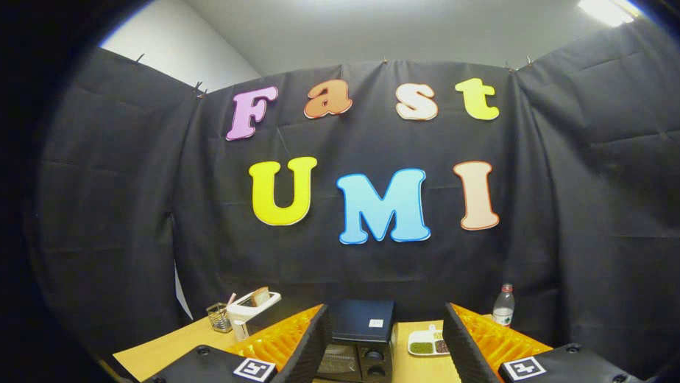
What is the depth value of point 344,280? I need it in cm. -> 87.1 cm.
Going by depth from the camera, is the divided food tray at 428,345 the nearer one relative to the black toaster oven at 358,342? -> No.
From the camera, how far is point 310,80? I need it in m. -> 1.038 m.
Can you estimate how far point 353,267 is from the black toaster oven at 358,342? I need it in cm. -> 51.1 cm.
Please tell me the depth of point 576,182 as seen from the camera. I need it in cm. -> 53.8 cm.
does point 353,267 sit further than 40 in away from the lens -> No.
